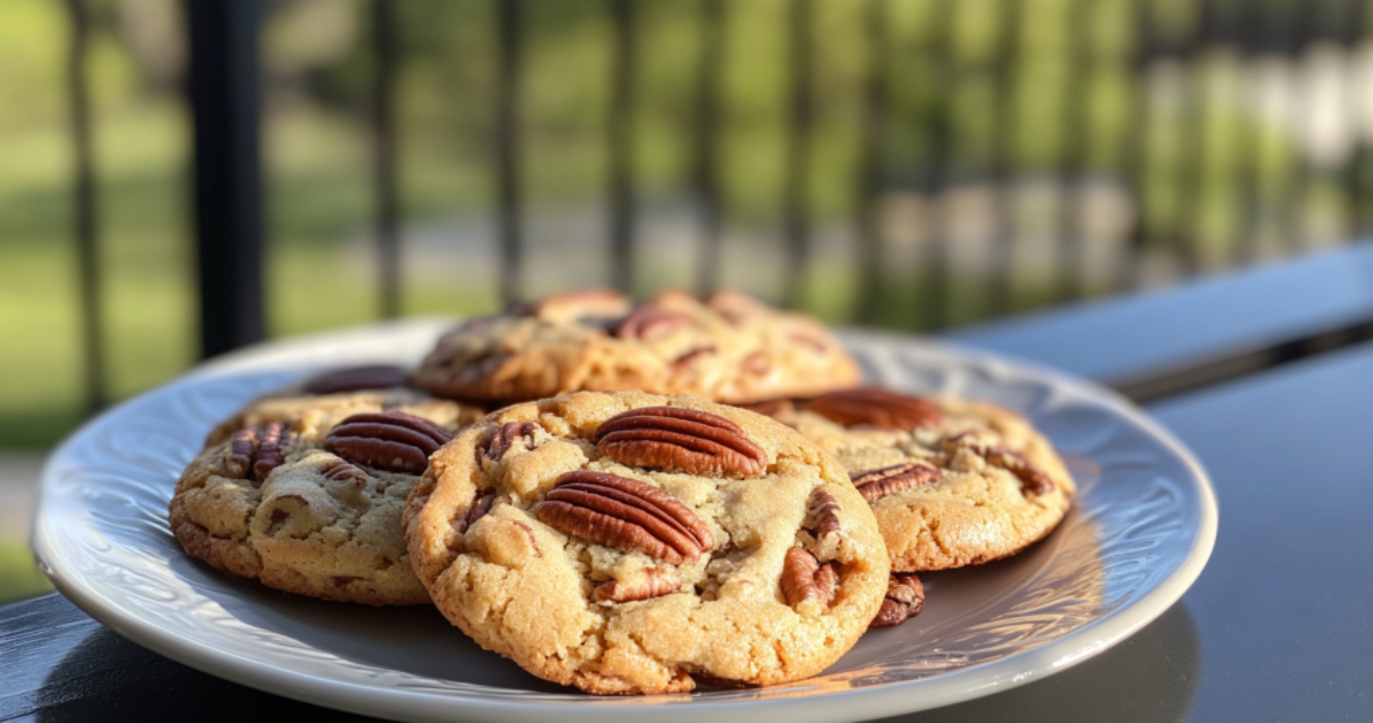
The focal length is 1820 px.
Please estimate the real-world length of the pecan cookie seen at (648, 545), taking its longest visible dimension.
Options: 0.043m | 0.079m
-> 0.079m
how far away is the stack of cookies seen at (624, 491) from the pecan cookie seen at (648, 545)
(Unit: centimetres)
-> 1.0cm
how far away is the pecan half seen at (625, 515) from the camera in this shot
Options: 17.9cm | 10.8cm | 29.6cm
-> 29.6cm
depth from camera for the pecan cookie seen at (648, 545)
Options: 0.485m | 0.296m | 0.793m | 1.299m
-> 0.296m
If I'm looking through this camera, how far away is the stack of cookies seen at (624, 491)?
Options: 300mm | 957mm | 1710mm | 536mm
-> 300mm
